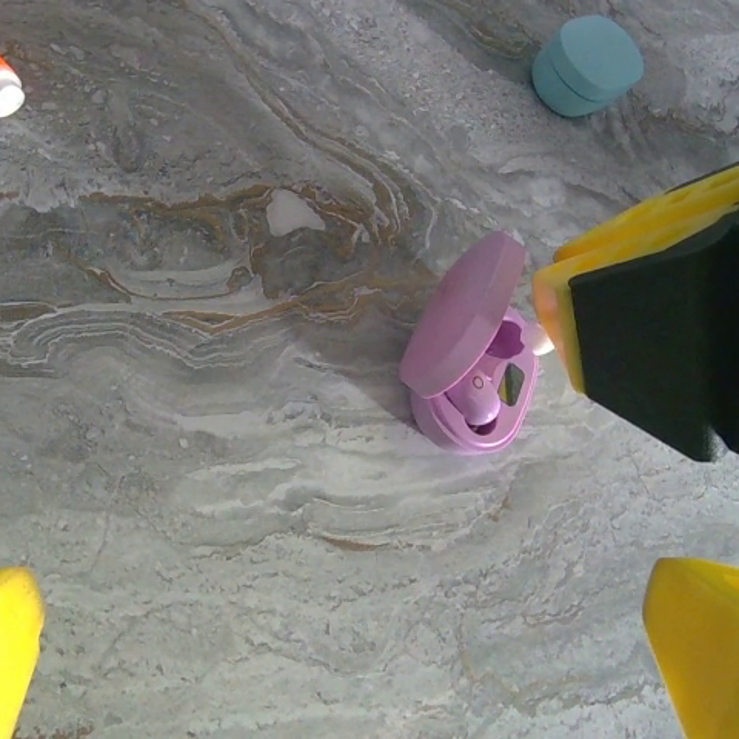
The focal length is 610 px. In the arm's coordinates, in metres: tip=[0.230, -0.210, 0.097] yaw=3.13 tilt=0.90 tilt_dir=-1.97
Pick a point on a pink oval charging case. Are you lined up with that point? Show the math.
Pink oval charging case: pixel (468, 322)
Going straight down, the gripper lands at: (206, 599)
Offset right in the image ≈ 0.056 m
Offset up in the image ≈ 0.073 m
Image right, in the arm's axes = (cos(yaw), sin(yaw)) = (cos(3.13), sin(3.13)) = (-1.000, 0.012)
Image up, in the arm's axes = (-sin(yaw), cos(yaw)) = (-0.012, -1.000)
Move = offset right * image right + offset up * image up = 0.056 * (-1.000, 0.012) + 0.073 * (-0.012, -1.000) = (-0.057, -0.072) m
Goal = tip + move = (0.230, -0.210) + (-0.057, -0.072) = (0.173, -0.282) m
Distance to move = sqrt((-0.057)^2 + (-0.072)^2) = 0.092 m
Lined up (within 0.02 m)? 0.092 >= 0.02, so no
